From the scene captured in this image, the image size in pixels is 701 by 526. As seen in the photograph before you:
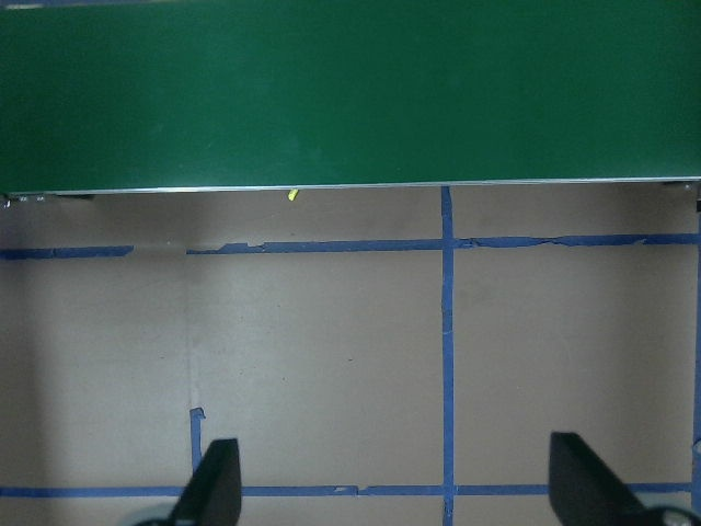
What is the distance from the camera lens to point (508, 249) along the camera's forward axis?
0.478 metres

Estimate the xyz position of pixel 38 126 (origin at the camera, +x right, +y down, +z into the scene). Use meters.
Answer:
(-0.249, -0.107, 0.398)

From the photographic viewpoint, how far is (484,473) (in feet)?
1.615

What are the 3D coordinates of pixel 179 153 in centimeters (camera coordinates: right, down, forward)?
(-13.9, -8.6, 40.0)

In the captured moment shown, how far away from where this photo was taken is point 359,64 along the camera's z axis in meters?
0.399

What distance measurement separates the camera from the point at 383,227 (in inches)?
18.94

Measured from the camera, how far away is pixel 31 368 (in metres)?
0.502

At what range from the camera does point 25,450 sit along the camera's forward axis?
19.99 inches

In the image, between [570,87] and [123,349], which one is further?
[123,349]

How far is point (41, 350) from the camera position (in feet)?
1.642

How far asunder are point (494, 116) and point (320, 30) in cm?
15.2

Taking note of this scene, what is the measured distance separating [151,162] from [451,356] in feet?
1.040

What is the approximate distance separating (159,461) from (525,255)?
1.348 feet

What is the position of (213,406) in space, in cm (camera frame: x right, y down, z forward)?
(-14.0, 14.1, 49.8)

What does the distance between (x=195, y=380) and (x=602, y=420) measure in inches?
15.59

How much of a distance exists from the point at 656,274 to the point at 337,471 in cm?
35.8

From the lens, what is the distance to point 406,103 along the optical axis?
399 millimetres

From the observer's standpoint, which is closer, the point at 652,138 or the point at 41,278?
the point at 652,138

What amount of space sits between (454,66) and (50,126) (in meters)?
0.321

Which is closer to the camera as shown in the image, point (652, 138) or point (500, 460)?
point (652, 138)

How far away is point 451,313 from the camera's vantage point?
0.484 m
